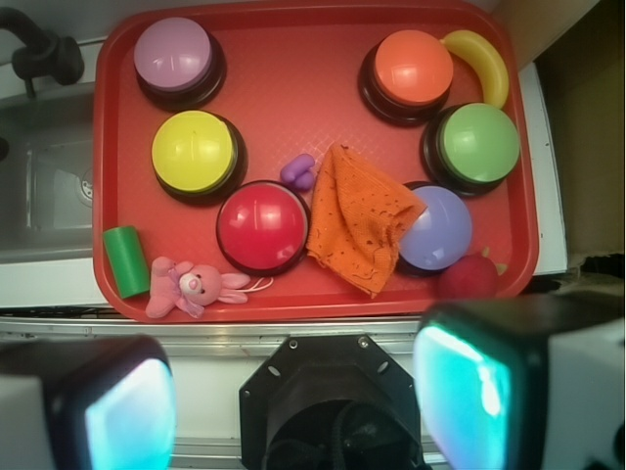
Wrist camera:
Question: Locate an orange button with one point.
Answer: (412, 67)

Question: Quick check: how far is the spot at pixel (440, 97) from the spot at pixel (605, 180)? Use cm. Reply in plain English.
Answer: My estimate is 17.5cm.

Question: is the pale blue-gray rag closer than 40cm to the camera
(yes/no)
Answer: No pale blue-gray rag in view, so I can't say.

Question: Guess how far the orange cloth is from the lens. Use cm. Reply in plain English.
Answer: About 25.7cm.

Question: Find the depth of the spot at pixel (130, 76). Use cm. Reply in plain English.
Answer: Depth: 30.6cm.

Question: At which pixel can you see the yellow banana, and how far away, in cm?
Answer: (481, 61), 28.2cm

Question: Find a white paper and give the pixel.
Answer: I don't see a white paper.

